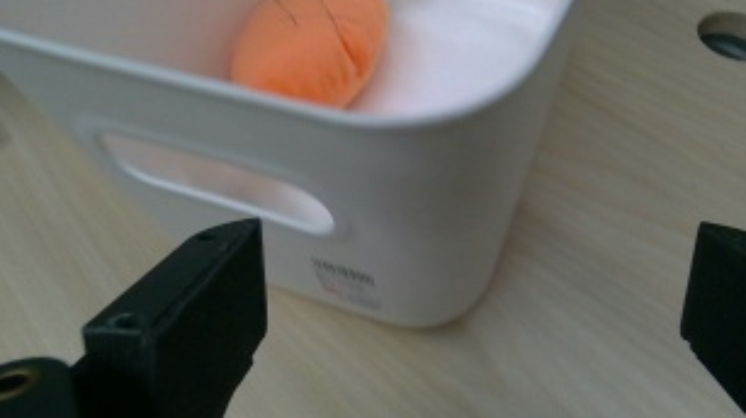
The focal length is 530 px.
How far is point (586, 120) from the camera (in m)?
0.306
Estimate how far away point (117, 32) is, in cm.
22.0
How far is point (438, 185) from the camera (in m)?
0.138
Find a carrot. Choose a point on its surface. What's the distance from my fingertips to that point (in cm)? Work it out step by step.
Where the fingertips would meet: pixel (463, 237), depth ~ 11.2 cm
Carrot: pixel (314, 35), depth ~ 27.2 cm
Forward = object depth - fingertip depth = 27.2 - 11.2 = 16.0 cm
Right of the fingertips ~ -6.4 cm
Down from the fingertips ~ -9.5 cm
Distance = sqrt(forward**2 + right**2 + down**2) = sqrt(16.0**2 + (-6.4)**2 + (-9.5)**2) = 19.7 cm
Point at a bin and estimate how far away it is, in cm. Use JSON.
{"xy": [419, 232], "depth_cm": 15.8}
